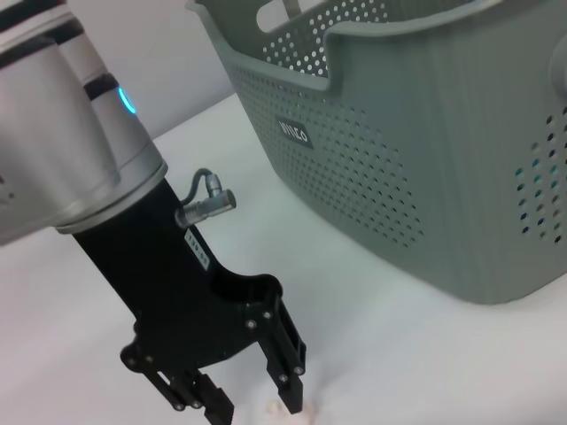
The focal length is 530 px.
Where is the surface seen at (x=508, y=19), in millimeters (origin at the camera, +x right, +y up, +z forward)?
(92, 82, 228)

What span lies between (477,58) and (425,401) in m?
0.191

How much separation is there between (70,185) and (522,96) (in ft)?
0.669

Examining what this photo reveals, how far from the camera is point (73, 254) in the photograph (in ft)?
2.044

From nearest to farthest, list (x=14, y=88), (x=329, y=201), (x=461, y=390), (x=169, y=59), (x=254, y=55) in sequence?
(x=14, y=88) → (x=461, y=390) → (x=329, y=201) → (x=254, y=55) → (x=169, y=59)

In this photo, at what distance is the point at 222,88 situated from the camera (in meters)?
0.864

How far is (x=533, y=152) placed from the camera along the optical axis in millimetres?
275

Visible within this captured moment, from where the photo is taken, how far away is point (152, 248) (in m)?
0.240

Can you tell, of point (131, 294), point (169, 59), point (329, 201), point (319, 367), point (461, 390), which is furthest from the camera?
point (169, 59)

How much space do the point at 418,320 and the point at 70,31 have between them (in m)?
0.267

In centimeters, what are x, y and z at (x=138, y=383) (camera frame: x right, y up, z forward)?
(-11.5, -12.9, 41.3)

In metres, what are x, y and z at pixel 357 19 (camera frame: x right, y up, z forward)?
(0.075, 0.213, 0.587)

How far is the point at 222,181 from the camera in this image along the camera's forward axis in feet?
2.044

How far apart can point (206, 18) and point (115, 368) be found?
0.976 feet

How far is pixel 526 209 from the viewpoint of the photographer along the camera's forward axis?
11.62 inches

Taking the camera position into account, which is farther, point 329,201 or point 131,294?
point 329,201

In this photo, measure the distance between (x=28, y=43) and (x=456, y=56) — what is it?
0.561 feet

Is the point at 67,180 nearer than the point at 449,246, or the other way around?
the point at 67,180

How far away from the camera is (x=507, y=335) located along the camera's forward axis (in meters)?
0.324

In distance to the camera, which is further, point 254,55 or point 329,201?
point 254,55

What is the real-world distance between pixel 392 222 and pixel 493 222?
0.243 ft

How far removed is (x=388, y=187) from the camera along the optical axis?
12.95 inches

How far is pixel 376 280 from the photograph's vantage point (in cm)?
40.3
